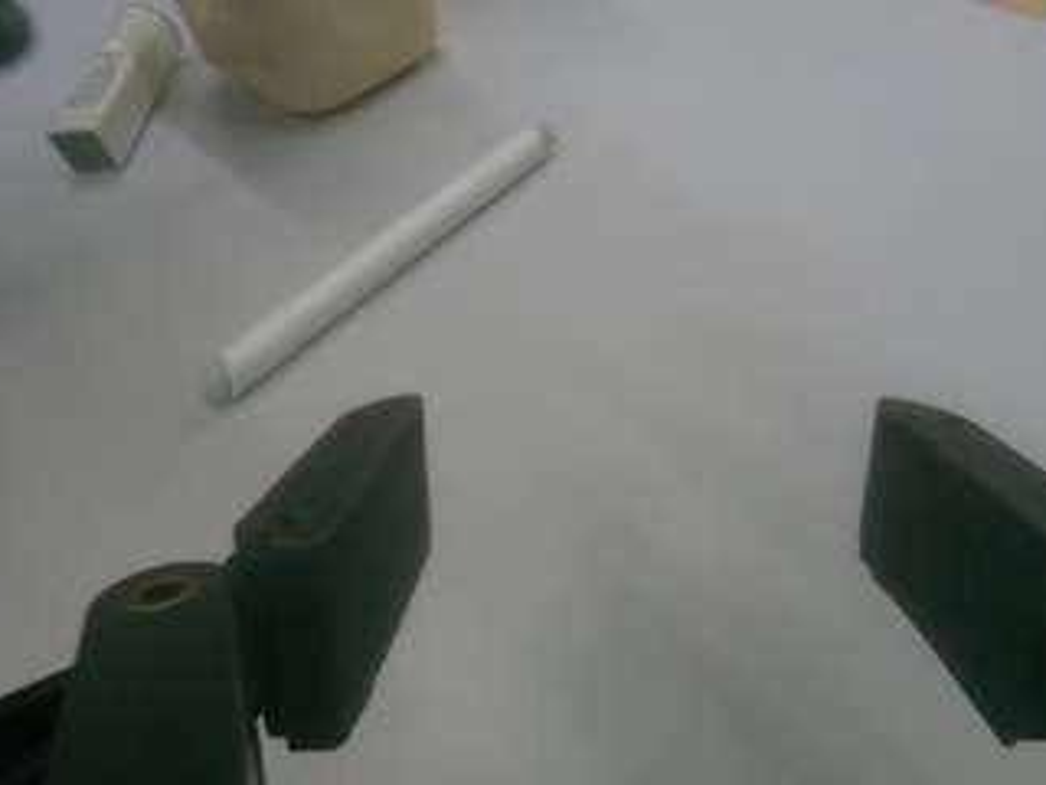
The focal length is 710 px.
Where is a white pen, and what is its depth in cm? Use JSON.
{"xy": [351, 282], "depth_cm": 21.7}
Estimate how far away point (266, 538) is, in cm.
6.7
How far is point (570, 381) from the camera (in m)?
0.20
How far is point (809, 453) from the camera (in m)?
0.18
